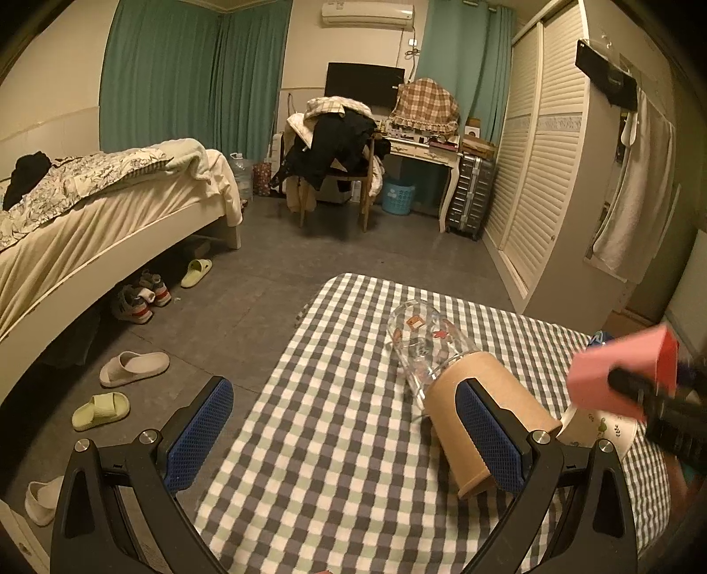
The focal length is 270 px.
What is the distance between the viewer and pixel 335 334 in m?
0.29

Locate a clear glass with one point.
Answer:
(420, 340)

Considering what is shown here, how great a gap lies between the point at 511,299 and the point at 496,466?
1.61 metres

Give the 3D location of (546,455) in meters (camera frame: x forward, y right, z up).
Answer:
(0.054, 0.060, -0.045)

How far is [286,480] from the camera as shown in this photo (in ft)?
0.53

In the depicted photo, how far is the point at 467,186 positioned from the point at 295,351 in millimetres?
2177

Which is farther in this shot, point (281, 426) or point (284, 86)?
point (284, 86)

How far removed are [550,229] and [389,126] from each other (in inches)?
63.89

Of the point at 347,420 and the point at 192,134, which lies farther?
the point at 192,134

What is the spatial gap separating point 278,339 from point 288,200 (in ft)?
4.18

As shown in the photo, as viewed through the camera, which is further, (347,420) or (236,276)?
(236,276)

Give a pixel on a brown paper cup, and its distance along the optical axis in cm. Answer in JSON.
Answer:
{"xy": [510, 387], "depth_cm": 15.5}

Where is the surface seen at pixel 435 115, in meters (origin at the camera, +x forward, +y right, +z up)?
(1.861, 0.804, 1.627)

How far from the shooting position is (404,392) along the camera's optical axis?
237 mm

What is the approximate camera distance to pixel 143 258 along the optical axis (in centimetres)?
85.2

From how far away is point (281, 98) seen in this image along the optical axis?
7.448 ft

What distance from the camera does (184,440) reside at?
6.6cm

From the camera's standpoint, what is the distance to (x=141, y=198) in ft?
2.48

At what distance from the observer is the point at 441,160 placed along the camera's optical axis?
6.061 ft
